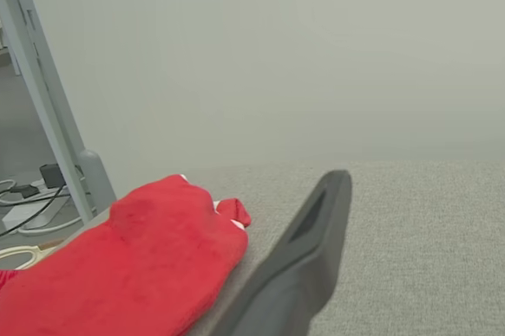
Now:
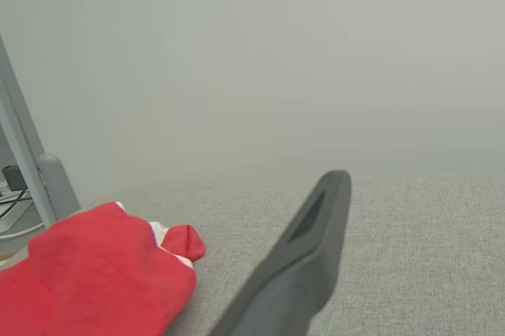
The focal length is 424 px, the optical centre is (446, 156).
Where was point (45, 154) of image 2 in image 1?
[85, 151]
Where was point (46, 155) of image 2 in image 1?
[86, 151]
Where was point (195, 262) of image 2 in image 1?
[246, 227]
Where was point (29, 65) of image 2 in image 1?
[72, 67]
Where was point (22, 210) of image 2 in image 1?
[60, 206]
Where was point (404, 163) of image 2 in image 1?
[419, 155]
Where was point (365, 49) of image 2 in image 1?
[382, 48]
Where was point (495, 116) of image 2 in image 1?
[504, 110]
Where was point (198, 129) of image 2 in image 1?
[227, 125]
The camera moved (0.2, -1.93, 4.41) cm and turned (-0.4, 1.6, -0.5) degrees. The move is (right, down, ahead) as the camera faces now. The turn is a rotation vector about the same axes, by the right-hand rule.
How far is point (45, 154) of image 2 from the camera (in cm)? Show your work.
In image 1: (85, 151)
Lens distortion: too large to triangulate
Depth ≈ 73.4 cm
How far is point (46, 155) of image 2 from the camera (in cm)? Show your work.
In image 1: (86, 151)
Lens distortion: too large to triangulate
Depth ≈ 73.4 cm
